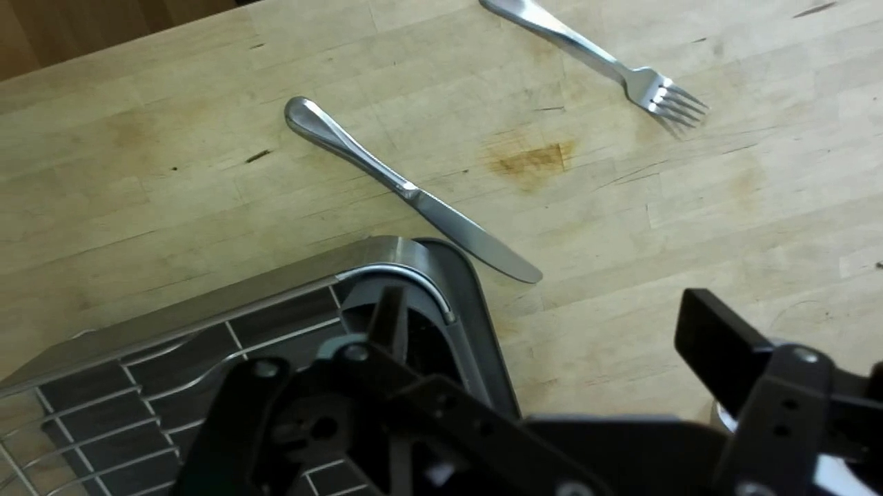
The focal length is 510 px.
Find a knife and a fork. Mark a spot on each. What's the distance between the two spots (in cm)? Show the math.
Knife: at (311, 122), depth ≈ 38.9 cm
Fork: at (654, 94), depth ≈ 39.2 cm
Offset in the image plane ≈ 26.6 cm
Depth offset = 39.2 - 38.9 = 0.3 cm
Distance = sqrt(offset in the image plane^2 + depth offset^2) = sqrt(26.6^2 + 0.3^2) = 26.6 cm
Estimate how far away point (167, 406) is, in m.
0.415
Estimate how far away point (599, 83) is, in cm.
39.3
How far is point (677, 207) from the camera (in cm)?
42.4
